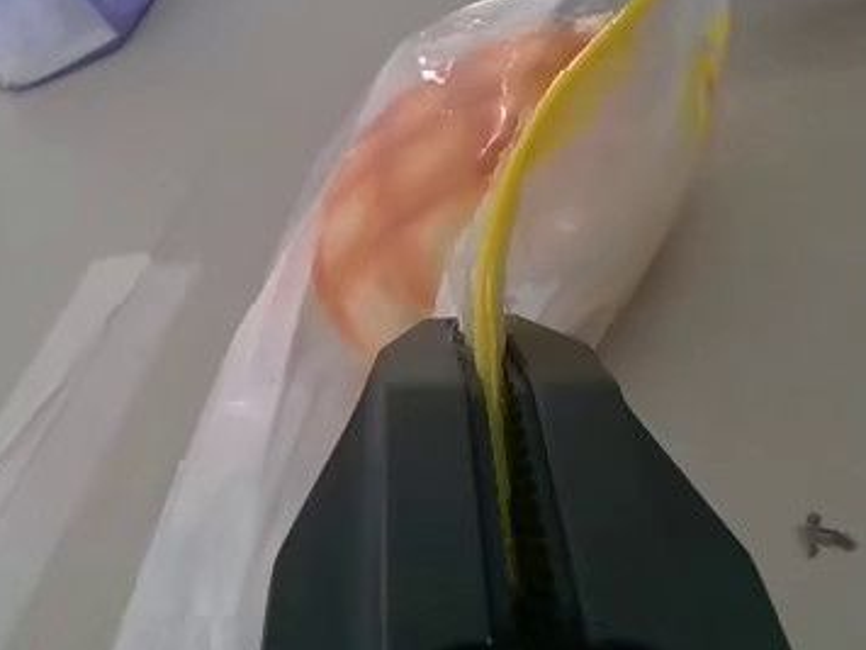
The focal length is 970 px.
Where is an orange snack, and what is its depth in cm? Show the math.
Pixel: (405, 193)
Opposite edges: (334, 326), (497, 41)
Apparent span = √((497 − 334)² + (326 − 41)²) = 328 px
Physical span ≈ 7.4 cm
Distance from the camera = focal length × physical span / apparent span = 970 × 7.4 / 328 = 21.9 cm
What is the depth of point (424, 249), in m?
0.19
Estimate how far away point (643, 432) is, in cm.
7.4
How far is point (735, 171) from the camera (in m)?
0.21
